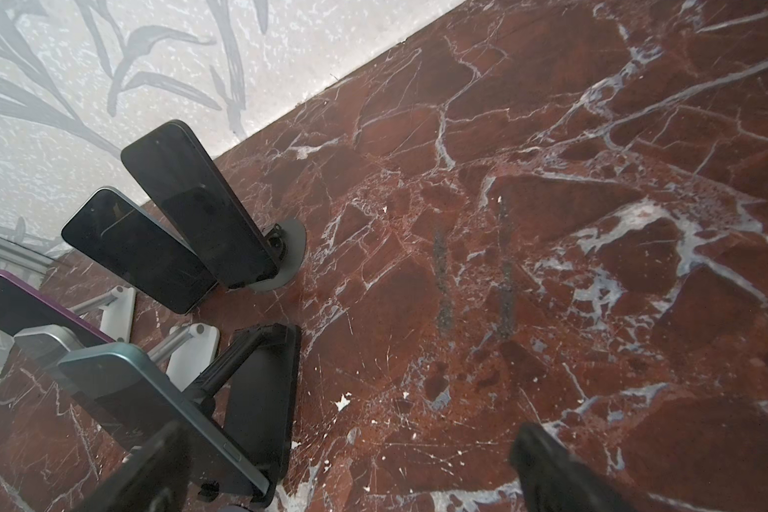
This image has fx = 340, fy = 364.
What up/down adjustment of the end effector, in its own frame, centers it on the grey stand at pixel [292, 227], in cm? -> Shift 6.6 centimetres down.
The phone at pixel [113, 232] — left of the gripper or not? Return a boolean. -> true
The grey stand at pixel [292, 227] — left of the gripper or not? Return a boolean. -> true
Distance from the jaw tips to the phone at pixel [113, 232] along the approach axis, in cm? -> The phone at pixel [113, 232]: 25.3 centimetres.
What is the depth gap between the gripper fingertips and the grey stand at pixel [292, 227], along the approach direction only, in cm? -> 28.7 centimetres in the pointing direction.
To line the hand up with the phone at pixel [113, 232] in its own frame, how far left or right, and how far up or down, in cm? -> Move the gripper 23.5 centimetres left and 5.5 centimetres down.
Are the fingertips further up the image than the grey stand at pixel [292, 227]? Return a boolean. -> False.
